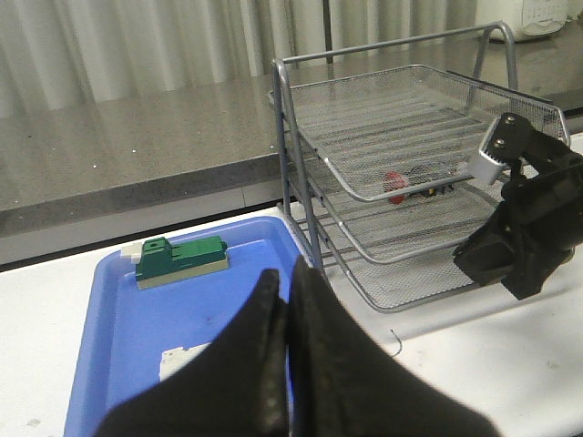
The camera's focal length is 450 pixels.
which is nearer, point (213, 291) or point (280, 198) Point (213, 291)
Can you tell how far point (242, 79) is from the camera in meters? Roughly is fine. 1.28 meters
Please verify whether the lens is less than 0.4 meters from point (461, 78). No
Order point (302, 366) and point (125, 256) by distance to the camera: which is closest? Point (302, 366)
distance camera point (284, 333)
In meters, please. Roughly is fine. 0.10 meters
